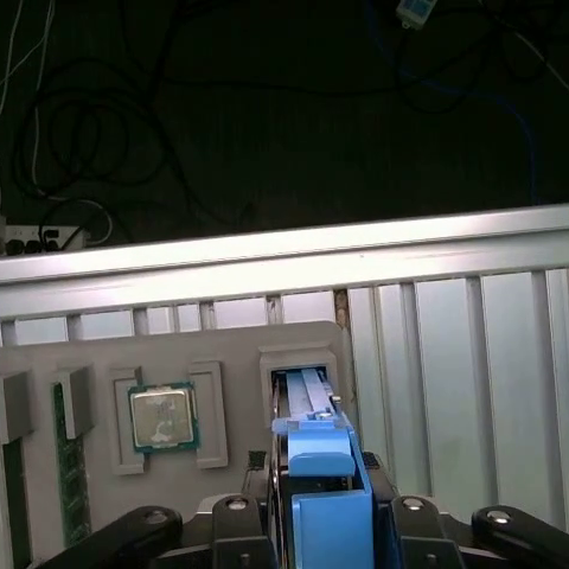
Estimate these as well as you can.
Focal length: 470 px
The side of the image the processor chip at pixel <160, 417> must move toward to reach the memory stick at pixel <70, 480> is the left.
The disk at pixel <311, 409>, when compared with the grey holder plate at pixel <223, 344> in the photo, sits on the right.
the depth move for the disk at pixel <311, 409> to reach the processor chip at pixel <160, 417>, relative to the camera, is farther
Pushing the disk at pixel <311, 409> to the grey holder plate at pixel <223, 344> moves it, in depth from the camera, farther
